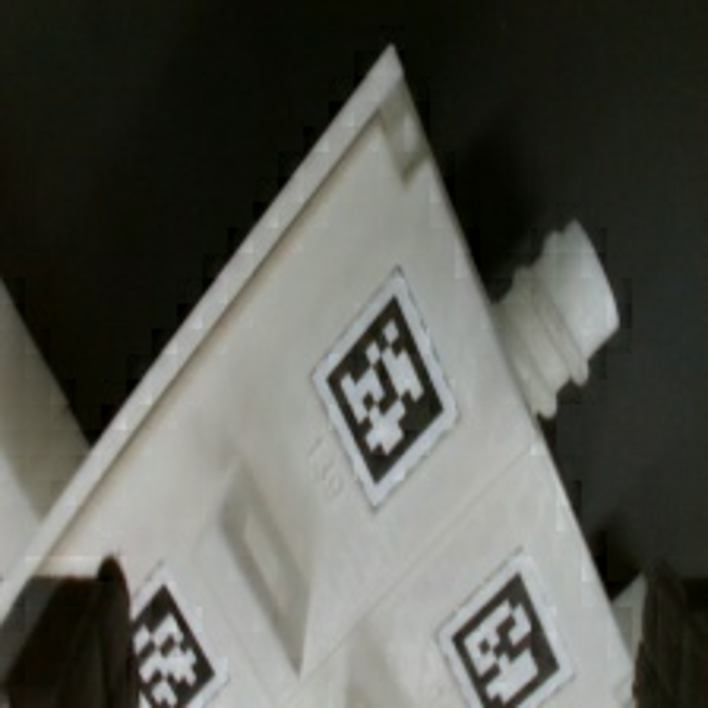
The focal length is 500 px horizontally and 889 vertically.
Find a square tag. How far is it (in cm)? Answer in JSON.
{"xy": [387, 396], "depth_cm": 11.6}
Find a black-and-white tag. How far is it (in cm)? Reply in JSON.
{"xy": [175, 668], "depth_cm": 13.5}
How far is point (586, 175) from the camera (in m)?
0.160
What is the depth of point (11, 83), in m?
0.165
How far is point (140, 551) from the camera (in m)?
0.128
